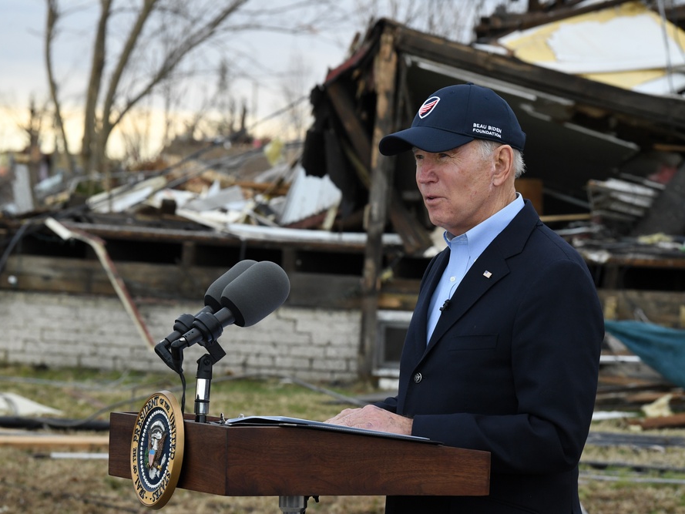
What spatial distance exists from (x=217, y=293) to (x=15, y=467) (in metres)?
4.83

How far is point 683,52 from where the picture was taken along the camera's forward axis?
13901 millimetres

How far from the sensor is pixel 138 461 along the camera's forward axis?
2.06 m

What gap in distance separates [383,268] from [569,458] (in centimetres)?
947

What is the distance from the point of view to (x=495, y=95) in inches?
97.8

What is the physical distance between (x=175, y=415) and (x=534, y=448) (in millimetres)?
858

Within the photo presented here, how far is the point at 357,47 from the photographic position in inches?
462

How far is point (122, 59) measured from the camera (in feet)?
75.5

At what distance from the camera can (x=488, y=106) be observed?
2.39 metres

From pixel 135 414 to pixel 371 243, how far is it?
9018 mm

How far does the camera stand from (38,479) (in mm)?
6093

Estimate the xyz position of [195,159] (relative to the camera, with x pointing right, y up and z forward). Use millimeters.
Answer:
(-3777, 2511, 21906)

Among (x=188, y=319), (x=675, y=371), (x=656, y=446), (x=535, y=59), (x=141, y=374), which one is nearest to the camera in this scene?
(x=188, y=319)

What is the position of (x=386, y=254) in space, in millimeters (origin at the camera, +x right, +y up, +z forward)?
(586, 31, 11423)

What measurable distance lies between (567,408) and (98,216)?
37.2 ft

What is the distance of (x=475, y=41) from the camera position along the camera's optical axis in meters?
16.7

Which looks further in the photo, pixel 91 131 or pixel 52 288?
pixel 91 131

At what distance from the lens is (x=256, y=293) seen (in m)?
2.29

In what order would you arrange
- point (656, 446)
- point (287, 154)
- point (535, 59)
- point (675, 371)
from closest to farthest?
point (656, 446)
point (675, 371)
point (535, 59)
point (287, 154)

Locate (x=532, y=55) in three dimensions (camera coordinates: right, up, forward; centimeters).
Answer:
(334, 355, 1507)

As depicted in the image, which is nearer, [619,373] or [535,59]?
[619,373]

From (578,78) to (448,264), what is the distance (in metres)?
8.60

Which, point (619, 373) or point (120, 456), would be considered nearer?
point (120, 456)
